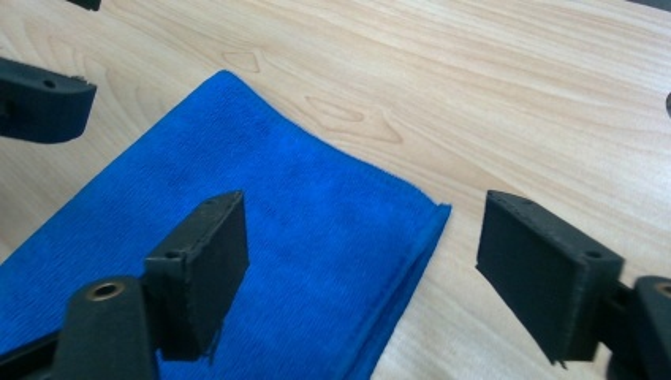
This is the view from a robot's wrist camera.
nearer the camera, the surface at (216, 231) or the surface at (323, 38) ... the surface at (216, 231)
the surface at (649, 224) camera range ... 15.4 cm
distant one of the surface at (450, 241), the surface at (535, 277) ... the surface at (450, 241)
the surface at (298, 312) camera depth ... 13.8 cm
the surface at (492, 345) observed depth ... 13.1 cm
